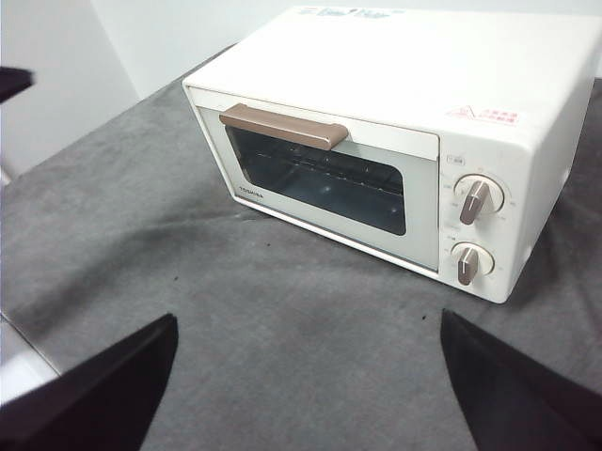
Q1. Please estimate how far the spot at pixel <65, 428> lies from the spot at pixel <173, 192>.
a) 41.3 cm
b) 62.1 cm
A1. b)

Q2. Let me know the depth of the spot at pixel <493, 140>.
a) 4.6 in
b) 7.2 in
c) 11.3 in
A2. c)

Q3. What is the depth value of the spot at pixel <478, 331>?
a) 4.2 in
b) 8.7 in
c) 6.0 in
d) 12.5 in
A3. a)

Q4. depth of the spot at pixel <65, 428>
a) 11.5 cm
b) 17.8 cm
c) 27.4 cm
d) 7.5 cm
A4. d)

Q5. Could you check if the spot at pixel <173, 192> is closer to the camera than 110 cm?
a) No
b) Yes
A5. b)

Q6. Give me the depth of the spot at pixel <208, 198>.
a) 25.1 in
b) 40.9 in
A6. a)

